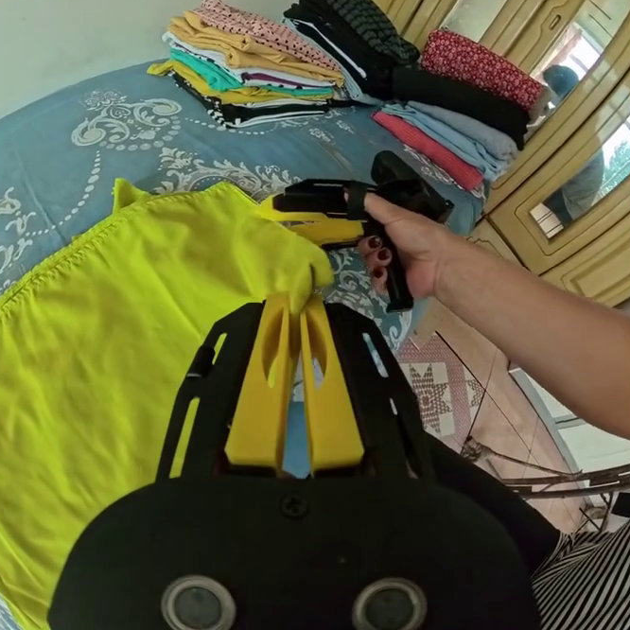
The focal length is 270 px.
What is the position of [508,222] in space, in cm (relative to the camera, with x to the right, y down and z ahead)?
(121.4, -55.2, 135.1)

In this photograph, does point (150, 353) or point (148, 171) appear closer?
point (150, 353)

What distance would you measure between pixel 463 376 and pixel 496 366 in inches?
19.11

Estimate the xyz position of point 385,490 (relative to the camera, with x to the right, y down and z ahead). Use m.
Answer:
(0.017, 0.040, 0.052)

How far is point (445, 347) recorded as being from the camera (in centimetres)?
171.0

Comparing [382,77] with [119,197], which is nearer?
[119,197]

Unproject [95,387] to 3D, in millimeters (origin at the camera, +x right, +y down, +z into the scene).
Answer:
(-304, 105, 284)

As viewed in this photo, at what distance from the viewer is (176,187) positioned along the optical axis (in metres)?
0.468

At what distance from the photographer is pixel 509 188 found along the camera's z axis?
3.967 ft

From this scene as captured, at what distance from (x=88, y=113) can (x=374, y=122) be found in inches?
41.33

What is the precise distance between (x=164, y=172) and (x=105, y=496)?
61.1 centimetres

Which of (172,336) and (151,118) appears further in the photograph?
(151,118)

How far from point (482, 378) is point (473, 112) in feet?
5.816

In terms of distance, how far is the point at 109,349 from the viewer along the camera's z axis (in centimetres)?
31.1

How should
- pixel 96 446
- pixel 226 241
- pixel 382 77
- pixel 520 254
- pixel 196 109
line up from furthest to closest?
pixel 520 254 → pixel 382 77 → pixel 196 109 → pixel 226 241 → pixel 96 446

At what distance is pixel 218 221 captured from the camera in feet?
1.483

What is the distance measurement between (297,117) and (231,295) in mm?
703

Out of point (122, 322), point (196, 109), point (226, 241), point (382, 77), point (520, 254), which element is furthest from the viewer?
point (520, 254)

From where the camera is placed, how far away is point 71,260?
320mm

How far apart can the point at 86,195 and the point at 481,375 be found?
7.706 feet

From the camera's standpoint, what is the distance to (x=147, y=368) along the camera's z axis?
1.067ft

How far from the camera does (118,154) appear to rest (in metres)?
0.447

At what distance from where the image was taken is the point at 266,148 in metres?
0.614
